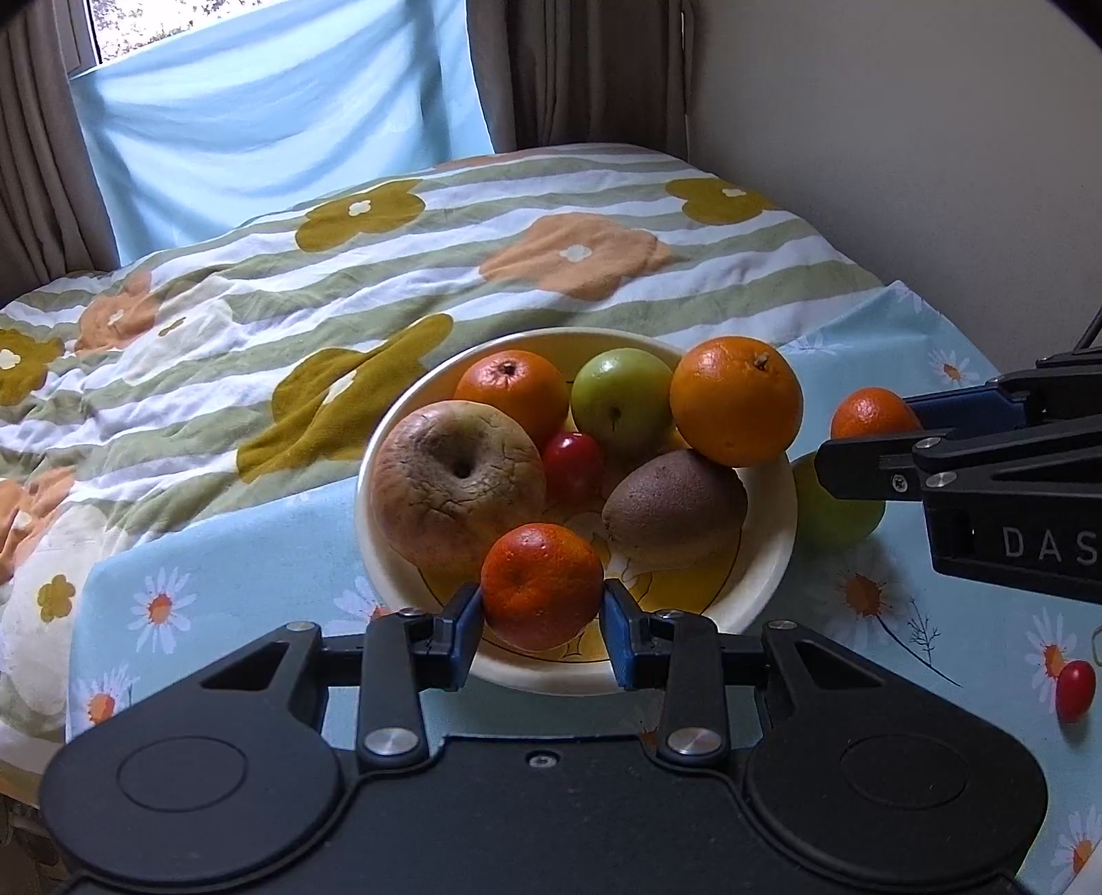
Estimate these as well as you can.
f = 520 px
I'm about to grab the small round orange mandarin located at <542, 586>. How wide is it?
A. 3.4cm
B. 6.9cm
A. 3.4cm
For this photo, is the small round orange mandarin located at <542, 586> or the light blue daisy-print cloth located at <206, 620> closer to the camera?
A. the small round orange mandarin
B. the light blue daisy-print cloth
A. the small round orange mandarin
